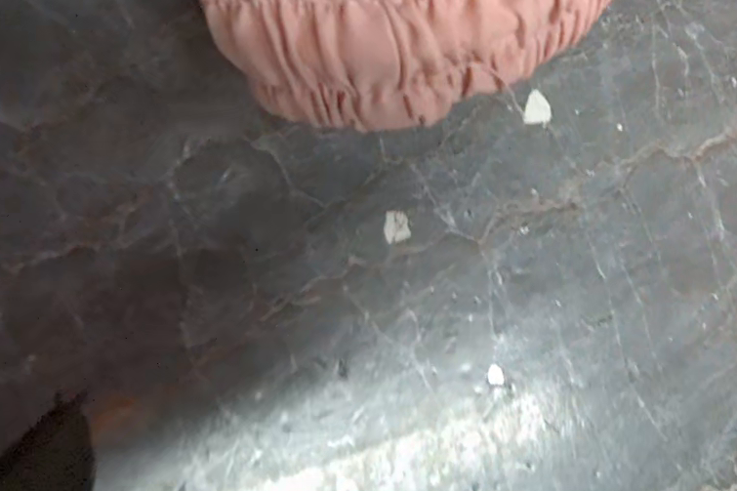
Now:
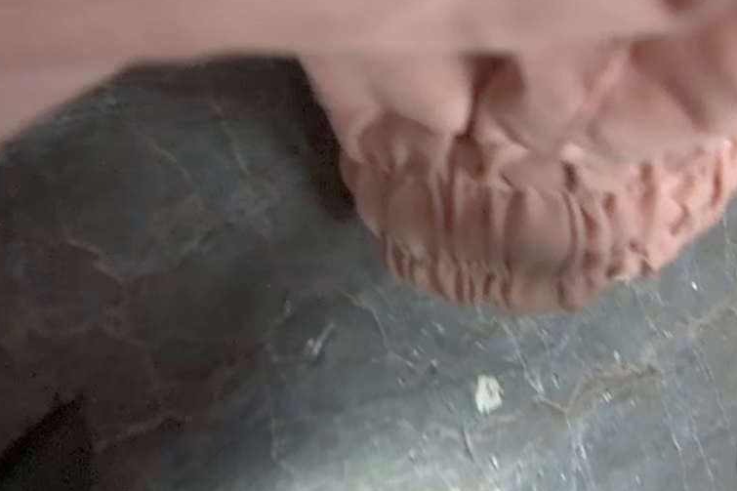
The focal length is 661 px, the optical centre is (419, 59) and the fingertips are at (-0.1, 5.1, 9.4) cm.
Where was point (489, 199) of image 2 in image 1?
[315, 15]
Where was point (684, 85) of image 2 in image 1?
out of view
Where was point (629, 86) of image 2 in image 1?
out of view
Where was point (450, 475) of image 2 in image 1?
[360, 298]
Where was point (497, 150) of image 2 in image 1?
out of view
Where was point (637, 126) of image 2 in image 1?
out of view
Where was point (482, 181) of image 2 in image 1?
out of view
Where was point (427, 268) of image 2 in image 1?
[285, 94]
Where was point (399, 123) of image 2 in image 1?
out of view
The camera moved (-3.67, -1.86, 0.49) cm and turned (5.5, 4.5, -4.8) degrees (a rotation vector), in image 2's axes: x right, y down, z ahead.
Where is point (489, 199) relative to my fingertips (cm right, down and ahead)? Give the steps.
In image 1: (315, 15)
Lens distortion: small
Corrected for the turn = (315, 15) rotated by (-5.5, -4.5, 4.8) degrees = (263, 67)
Shift in x = 263 − 489 = -226 px
Pixels from centre = 263 − 419 = -156 px
Depth = (focal length × move right − pixels from centre × move ahead) / shift = (661 × (-3.67) − (-156) × 0.49) / (-226) = (-2425.87 − (-76.44)) / (-226) = -2349.43 / (-226) = 10.4 cm
Right of the camera = (x − centre x) × depth / focal length = (489 − 419) × 10.4 / 661 = 1.1 cm
Down from the camera = (y − centre y) × depth / focal length = (199 − 59) × 10.4 / 661 = 2.2 cm
Offset = (right, down, depth) − fingertips = (1.1, 2.2, 10.4) − (-0.1, 5.1, 9.4) = (1.2, -2.9, 1.0) cm
Between the fingers? no
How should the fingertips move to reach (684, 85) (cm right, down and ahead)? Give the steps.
In image 1: out of view, so can't triangulate
Depth ≈ 7.6 cm
Right of the camera = (x − centre x) × depth / focal length = (684 − 419) × 7.6 / 661 = 3.0 cm
Down from the camera = (y − centre y) × depth / focal length = (85 − 59) × 7.6 / 661 = 0.3 cm
Offset = (right, down, depth) − fingertips = (3.0, 0.3, 7.6) − (-0.1, 5.1, 9.4) = (3.1, -4.8, -1.8) cm
Between the fingers? no
